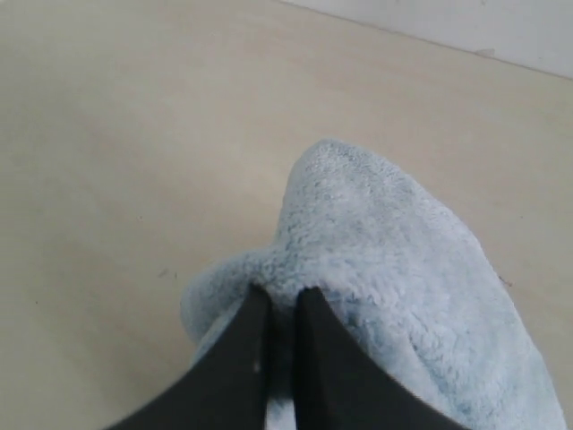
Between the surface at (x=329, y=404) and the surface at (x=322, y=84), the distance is 0.508 meters.
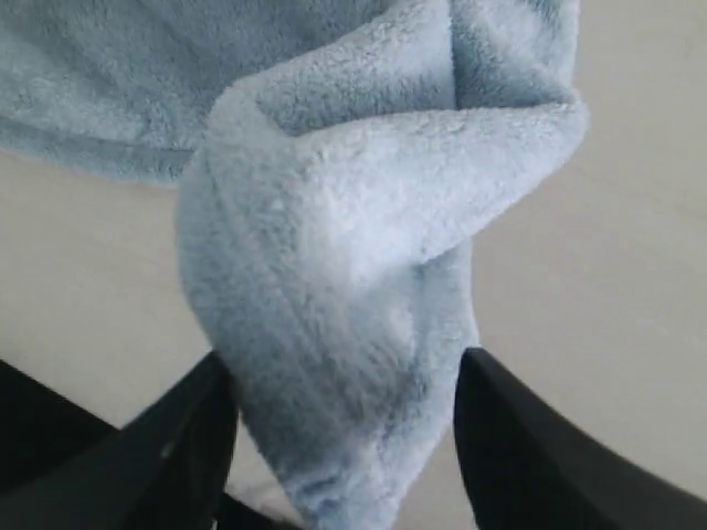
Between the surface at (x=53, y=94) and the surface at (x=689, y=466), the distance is 0.360 meters.
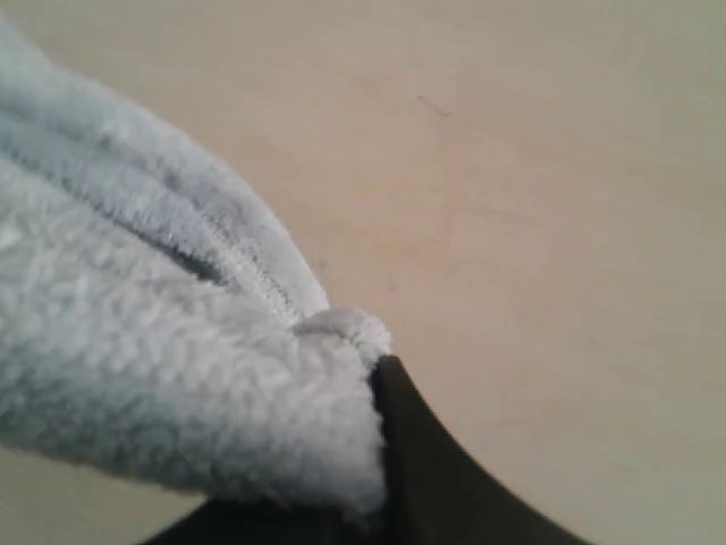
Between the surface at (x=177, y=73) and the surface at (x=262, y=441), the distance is 0.314 meters.
